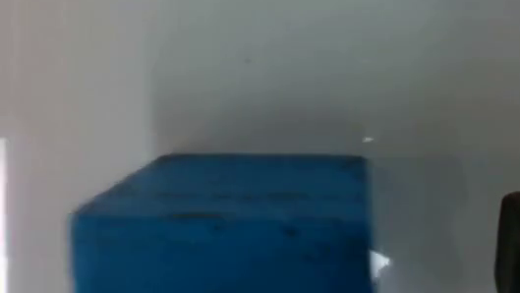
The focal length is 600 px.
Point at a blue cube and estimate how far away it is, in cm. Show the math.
Pixel: (227, 226)
Edge pixels: (71, 223), (370, 223)
Size in the image = 370 - 71 = 299 px
Actual size ≈ 4.9 cm
Distance from the camera = focal length × actual size / size in the image = 600 × 4.9 / 299 = 9.8 cm
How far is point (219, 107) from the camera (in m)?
0.15
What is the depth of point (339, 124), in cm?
14.4
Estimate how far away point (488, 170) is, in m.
0.14
